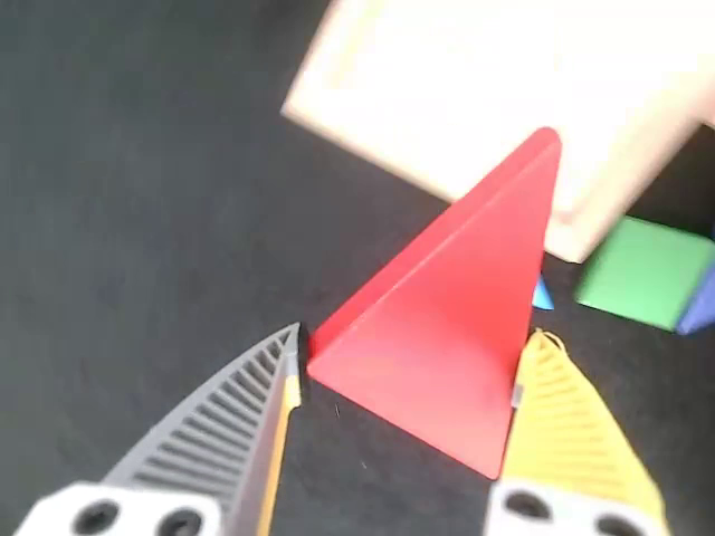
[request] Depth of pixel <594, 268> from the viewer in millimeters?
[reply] 188
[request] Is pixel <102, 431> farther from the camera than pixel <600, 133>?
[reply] yes
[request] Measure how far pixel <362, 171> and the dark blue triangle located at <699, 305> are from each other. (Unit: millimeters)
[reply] 133
